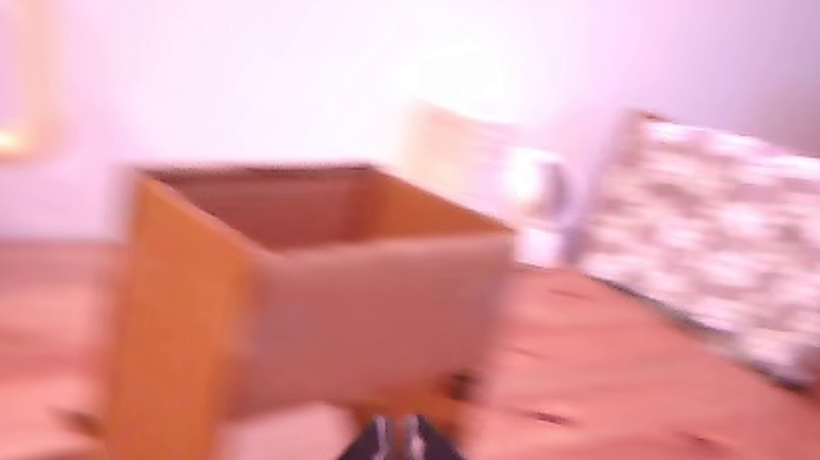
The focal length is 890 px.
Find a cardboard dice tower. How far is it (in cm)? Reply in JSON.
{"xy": [330, 285], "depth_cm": 34.3}
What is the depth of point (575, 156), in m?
0.981
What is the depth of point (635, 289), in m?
0.873
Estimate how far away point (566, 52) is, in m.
0.917
